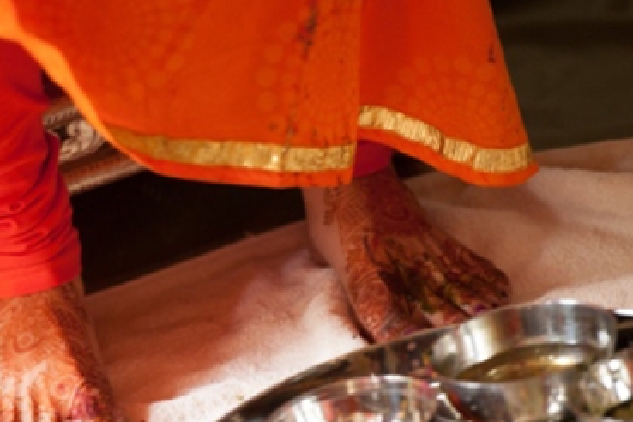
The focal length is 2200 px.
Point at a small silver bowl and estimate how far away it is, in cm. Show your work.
Position in the image: (522, 361)
Opposite edges: (441, 386), (614, 330)
Apparent size = sqrt((614 - 441)**2 + (386 - 330)**2) = 182 px
True size ~ 12.2 cm
Distance = focal length * true size / apparent size = 2200 * 12.2 / 182 = 147.5 cm
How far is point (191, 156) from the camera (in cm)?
157.0
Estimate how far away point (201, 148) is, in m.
1.574
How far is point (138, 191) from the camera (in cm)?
196.7
